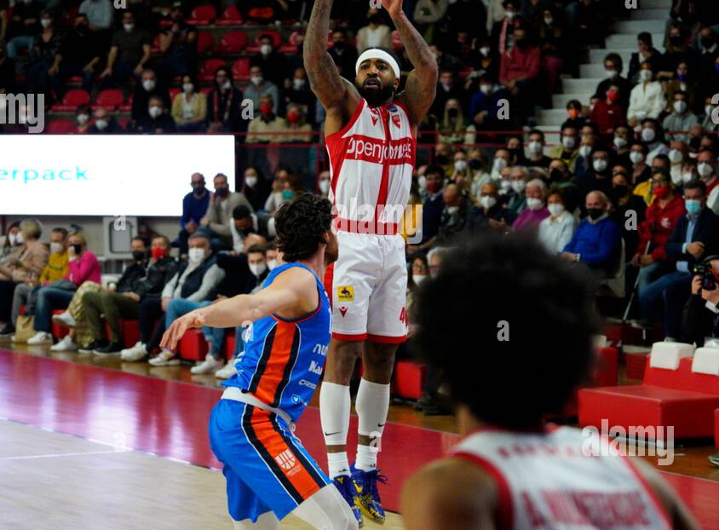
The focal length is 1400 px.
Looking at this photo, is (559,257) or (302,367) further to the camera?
(302,367)

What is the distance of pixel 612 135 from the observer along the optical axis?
15408mm

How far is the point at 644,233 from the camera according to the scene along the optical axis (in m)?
13.1

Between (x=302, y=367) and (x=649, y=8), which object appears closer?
(x=302, y=367)

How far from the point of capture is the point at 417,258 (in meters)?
11.7

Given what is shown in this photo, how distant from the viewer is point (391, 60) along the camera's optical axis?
7.01m

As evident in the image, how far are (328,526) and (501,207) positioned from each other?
9.17m

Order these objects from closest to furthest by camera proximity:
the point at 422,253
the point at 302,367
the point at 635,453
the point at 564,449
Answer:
the point at 564,449
the point at 302,367
the point at 635,453
the point at 422,253

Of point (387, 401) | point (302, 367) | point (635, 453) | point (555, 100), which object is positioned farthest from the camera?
point (555, 100)

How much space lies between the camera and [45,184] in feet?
61.6

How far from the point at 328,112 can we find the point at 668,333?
5641mm

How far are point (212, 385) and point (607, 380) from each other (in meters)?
3.60

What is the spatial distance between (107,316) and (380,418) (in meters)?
8.25

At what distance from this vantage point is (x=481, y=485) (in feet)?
6.89

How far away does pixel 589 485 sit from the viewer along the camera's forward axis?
2.22 m

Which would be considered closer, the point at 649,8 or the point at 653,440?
the point at 653,440

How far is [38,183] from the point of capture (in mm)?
18801

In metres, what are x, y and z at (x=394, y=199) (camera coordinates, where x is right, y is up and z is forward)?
(0.17, 0.33, 7.06)

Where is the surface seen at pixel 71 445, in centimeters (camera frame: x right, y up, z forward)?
(-200, -125, 972)

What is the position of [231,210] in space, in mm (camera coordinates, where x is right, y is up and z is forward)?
(-1408, 604, 15376)

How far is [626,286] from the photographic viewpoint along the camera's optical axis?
1314 centimetres

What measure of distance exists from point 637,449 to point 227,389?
5.14 meters

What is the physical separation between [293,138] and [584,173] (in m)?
4.75
